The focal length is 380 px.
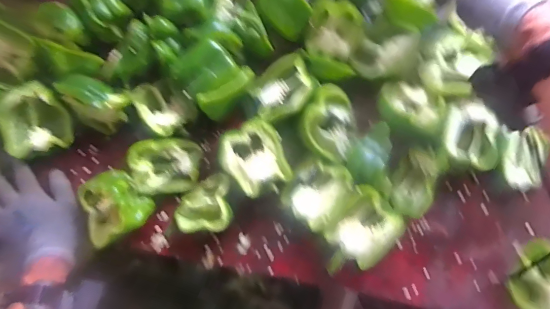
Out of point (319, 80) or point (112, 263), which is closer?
point (319, 80)

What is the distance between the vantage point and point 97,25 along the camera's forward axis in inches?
21.81

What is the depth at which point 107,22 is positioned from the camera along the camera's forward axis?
550mm

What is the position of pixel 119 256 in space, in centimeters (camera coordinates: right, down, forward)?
(-31.0, 20.3, 76.1)

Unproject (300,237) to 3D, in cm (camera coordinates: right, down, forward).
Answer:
(3.4, 11.0, 50.6)

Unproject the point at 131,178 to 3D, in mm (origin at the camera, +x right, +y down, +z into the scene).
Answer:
(-175, 29, 465)

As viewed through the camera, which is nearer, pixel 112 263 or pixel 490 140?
pixel 490 140

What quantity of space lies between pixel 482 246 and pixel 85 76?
60.1cm

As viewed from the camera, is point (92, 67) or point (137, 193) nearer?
point (137, 193)

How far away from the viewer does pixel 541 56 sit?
0.32 m

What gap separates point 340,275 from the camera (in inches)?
20.82

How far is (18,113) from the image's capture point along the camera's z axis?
0.53 m

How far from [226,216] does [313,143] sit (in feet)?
0.46

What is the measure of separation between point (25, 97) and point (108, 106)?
0.423 ft

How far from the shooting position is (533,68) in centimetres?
32.9

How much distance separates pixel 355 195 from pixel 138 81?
13.46 inches

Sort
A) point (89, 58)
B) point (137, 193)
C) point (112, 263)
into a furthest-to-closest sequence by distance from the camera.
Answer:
point (112, 263)
point (89, 58)
point (137, 193)

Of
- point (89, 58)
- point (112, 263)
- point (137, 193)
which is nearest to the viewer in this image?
point (137, 193)

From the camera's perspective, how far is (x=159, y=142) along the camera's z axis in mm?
495

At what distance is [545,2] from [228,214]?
0.39m

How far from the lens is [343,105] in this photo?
50.6 centimetres

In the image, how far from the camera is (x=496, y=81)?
0.37 meters

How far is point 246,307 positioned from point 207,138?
0.35 metres
